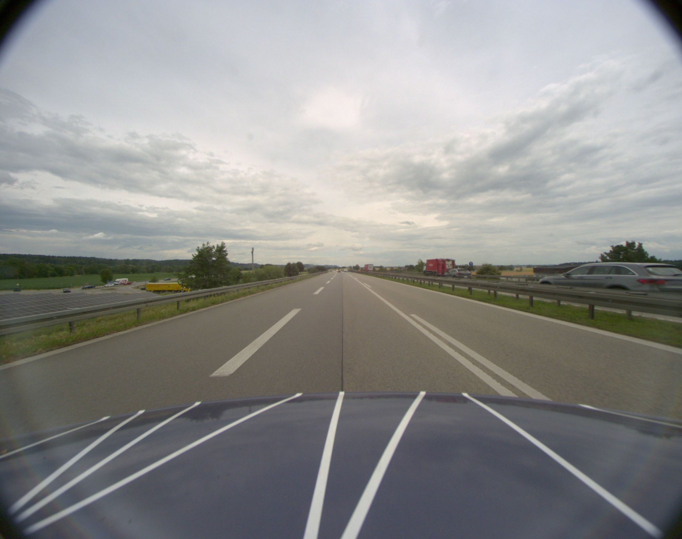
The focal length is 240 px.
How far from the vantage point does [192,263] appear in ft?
80.6

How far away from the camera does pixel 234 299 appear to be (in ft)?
45.3

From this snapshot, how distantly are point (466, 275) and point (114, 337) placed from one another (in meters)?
26.5

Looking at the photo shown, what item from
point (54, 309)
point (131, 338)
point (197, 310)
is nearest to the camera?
point (131, 338)

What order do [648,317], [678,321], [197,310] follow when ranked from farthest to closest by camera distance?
1. [197,310]
2. [648,317]
3. [678,321]

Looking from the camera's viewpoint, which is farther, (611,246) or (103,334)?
(611,246)

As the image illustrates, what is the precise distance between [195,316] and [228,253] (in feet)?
60.8

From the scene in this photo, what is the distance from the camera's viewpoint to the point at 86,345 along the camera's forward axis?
18.9 ft

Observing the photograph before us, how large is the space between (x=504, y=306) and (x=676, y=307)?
4.21 metres

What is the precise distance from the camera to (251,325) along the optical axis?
24.5ft

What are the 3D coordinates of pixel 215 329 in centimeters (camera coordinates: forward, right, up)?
(721, -382, -171)

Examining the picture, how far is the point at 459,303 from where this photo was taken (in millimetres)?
10491

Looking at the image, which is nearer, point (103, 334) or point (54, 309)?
point (103, 334)

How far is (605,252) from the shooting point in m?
44.5

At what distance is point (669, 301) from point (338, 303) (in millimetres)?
9985

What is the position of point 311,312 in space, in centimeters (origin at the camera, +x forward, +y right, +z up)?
(952, -124, -158)

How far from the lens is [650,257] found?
135 feet

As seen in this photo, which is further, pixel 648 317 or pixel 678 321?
pixel 648 317

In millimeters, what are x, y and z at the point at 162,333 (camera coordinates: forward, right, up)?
(6874, -5167, -1743)

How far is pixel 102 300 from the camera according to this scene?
2194 inches

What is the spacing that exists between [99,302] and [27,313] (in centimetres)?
1197

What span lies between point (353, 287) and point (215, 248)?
52.3 ft

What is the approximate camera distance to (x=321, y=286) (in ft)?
77.4
